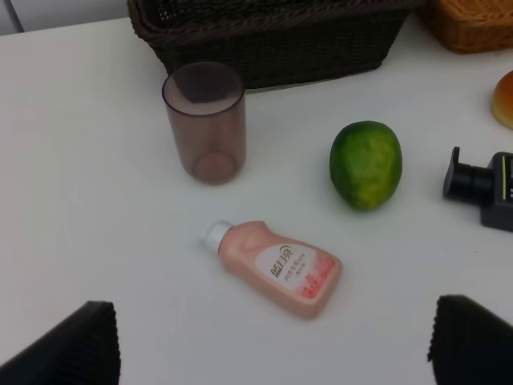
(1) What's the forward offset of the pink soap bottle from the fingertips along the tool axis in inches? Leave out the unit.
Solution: 8.7
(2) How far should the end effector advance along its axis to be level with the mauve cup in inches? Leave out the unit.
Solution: 13.1
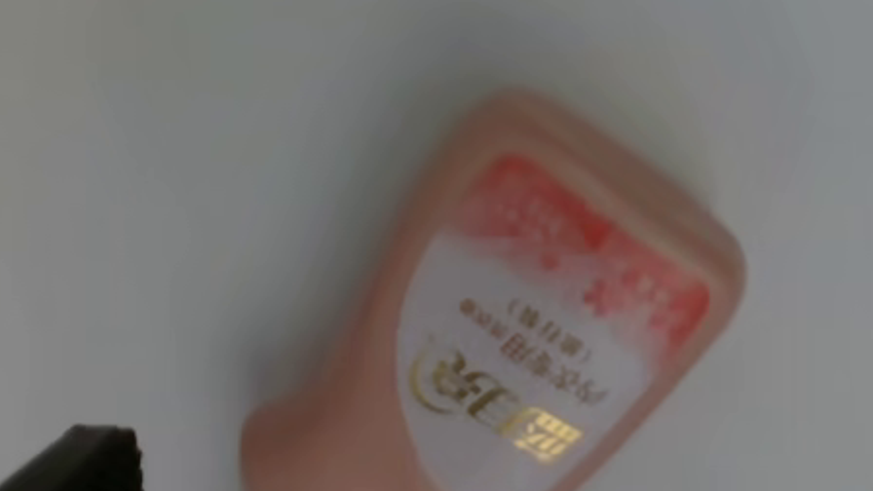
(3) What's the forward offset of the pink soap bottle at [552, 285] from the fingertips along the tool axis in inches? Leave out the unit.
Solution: 2.2
